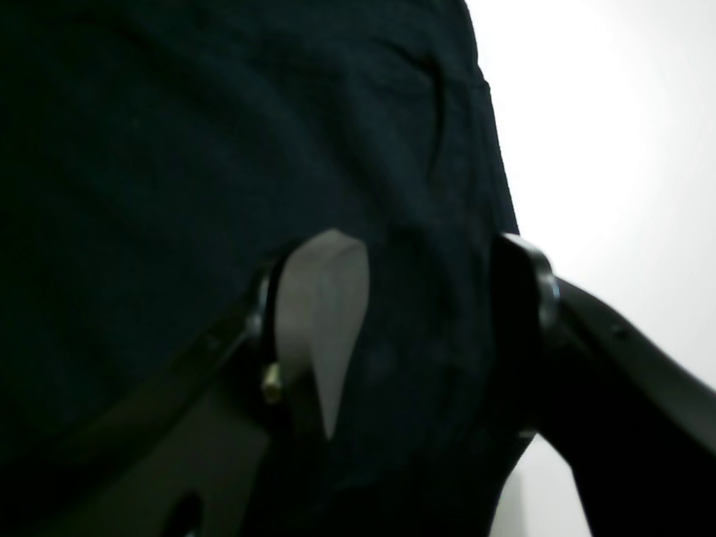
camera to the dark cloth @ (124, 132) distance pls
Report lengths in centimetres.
22.0 centimetres
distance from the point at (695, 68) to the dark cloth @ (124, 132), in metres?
0.318 metres
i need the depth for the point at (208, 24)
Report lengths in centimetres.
23.0 centimetres
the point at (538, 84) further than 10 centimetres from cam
yes
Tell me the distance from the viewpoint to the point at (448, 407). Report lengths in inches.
8.0 inches
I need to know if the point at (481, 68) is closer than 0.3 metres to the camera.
yes
